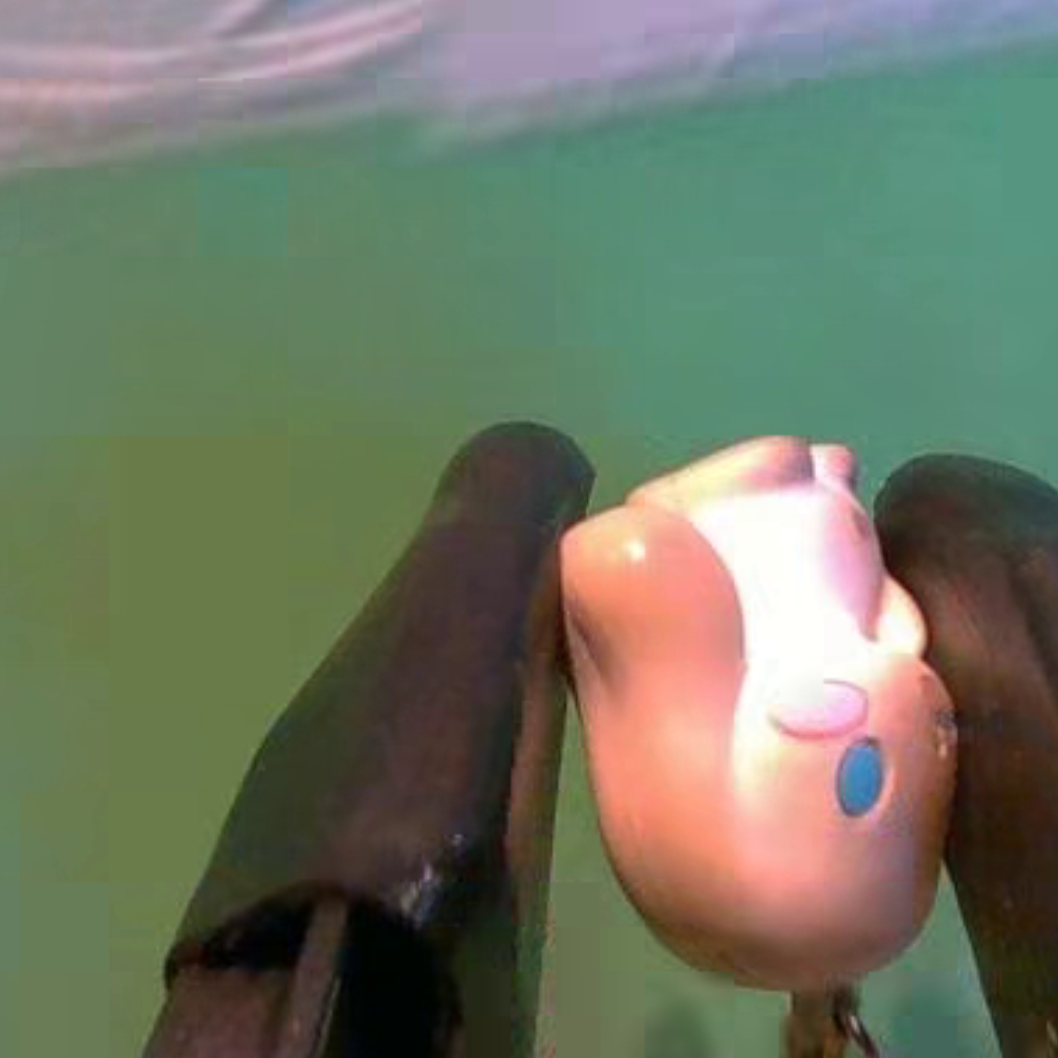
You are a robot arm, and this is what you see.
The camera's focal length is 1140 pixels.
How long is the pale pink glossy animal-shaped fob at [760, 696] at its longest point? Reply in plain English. The longest measurement of the pale pink glossy animal-shaped fob at [760, 696] is around 4 centimetres.
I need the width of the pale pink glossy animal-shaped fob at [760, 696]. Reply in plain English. The breadth of the pale pink glossy animal-shaped fob at [760, 696] is about 2 centimetres.
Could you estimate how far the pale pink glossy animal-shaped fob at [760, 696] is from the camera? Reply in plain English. The z-distance from the camera to the pale pink glossy animal-shaped fob at [760, 696] is 7 centimetres.
